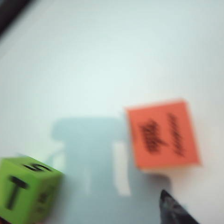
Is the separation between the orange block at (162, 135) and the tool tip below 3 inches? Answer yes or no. no
